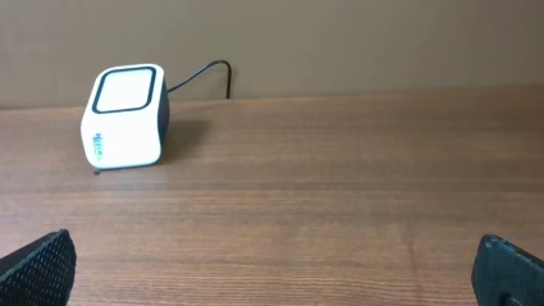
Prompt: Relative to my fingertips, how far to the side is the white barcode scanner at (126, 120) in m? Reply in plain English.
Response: Best guess: 0.171 meters to the left.

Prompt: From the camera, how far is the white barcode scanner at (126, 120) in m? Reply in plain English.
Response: Its depth is about 0.473 meters.

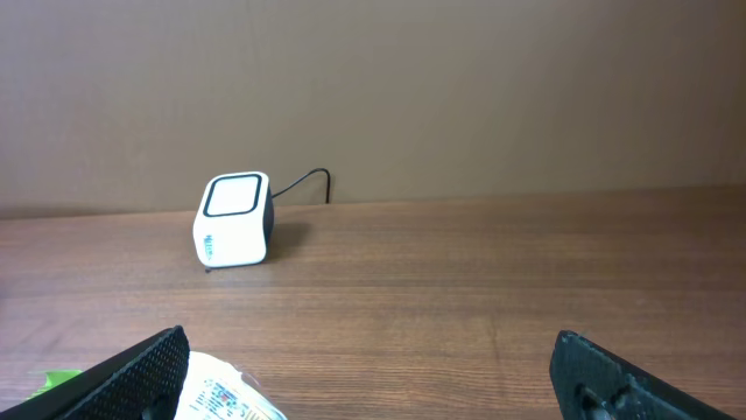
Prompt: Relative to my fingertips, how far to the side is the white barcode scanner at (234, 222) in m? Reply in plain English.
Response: Best guess: 0.171 meters to the left.

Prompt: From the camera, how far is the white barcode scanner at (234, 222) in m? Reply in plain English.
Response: Its depth is about 0.472 meters.

